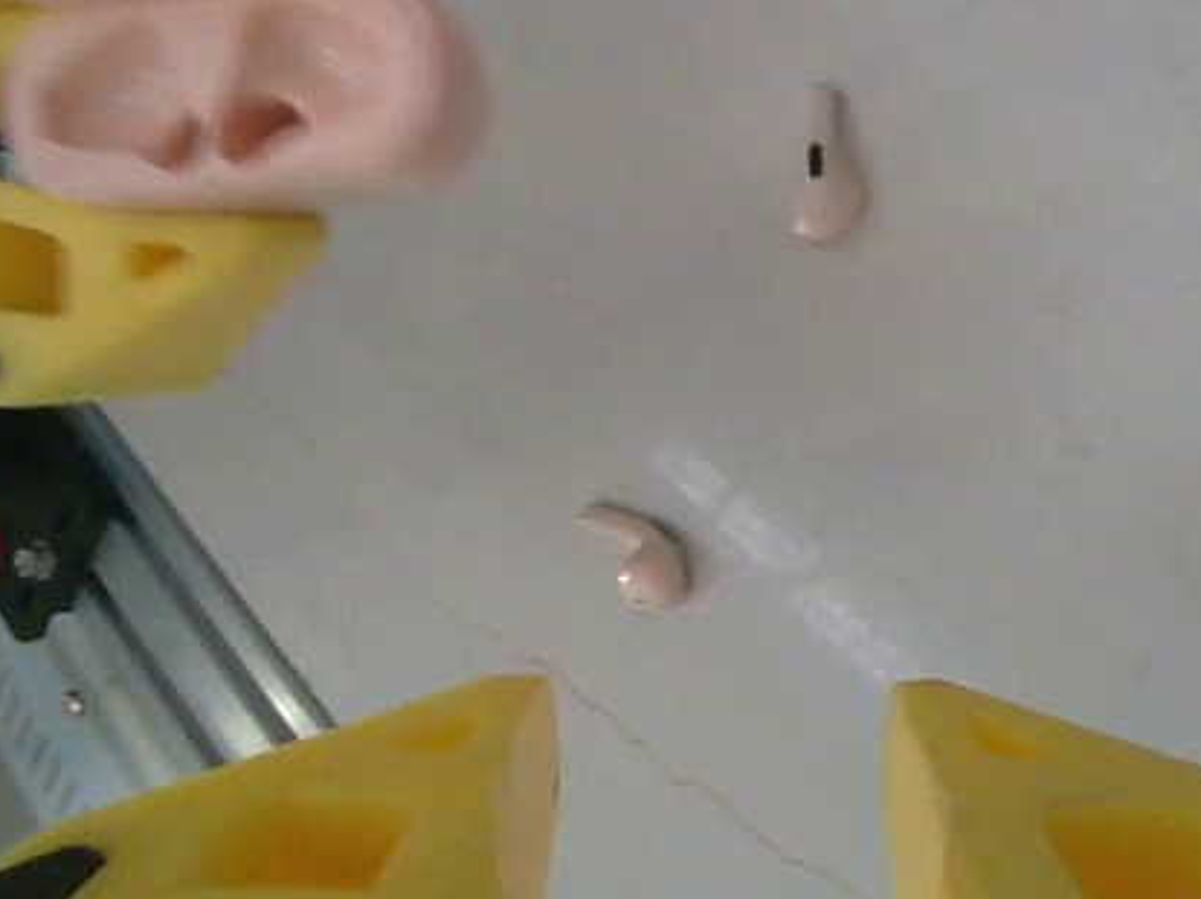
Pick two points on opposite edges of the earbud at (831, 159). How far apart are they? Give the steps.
Actual span ≈ 3.4 cm
Endpoints: (831, 85), (831, 242)
Span in the image = 242 - 85 = 157 px
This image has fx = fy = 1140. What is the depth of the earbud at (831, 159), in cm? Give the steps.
Depth = focal length · actual span / span in the image = 1140 · 3.4 / 157 = 24.7 cm
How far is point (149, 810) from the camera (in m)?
0.068
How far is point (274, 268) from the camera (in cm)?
12.8
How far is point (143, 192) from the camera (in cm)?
11.3
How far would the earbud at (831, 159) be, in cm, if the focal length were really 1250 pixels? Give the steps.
Depth = focal length · actual span / span in the image = 1250 · 3.4 / 157 = 27.1 cm
